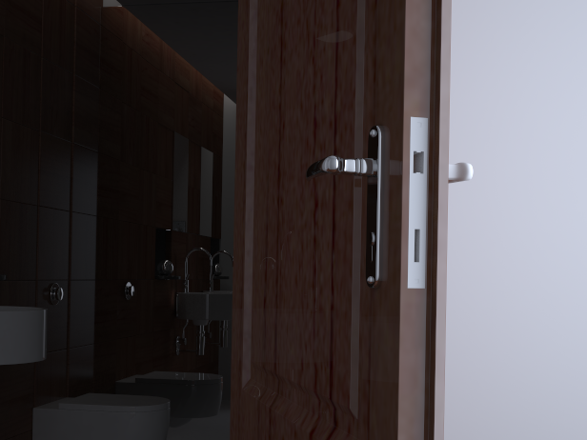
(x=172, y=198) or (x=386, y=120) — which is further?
(x=172, y=198)

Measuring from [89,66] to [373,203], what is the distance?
3.62m

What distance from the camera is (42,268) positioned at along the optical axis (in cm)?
363

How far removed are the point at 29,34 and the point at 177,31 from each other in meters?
0.86

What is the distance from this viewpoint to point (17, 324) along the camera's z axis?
8.61 ft

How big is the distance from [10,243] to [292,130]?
103 inches

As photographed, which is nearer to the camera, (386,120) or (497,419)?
(386,120)

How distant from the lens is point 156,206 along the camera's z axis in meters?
4.15

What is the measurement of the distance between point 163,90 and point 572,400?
323 centimetres

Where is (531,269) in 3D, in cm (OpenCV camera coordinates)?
(36, 8, 130)

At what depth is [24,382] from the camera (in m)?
3.46

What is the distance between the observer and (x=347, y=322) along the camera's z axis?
0.80 meters

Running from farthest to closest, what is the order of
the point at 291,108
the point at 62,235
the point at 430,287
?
1. the point at 62,235
2. the point at 291,108
3. the point at 430,287

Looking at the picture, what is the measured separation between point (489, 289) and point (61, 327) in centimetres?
287

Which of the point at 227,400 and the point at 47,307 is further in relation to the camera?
the point at 227,400

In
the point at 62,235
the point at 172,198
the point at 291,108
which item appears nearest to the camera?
the point at 291,108

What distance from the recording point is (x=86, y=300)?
4063 mm

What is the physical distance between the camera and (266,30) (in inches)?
46.2

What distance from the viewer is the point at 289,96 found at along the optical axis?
1.04 meters

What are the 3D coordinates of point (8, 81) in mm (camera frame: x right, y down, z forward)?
(-1126, -546, 3358)

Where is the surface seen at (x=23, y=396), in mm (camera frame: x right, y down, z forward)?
(-1120, 732, 3455)

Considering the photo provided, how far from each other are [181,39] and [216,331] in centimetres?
144

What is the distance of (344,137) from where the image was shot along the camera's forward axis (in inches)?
32.7
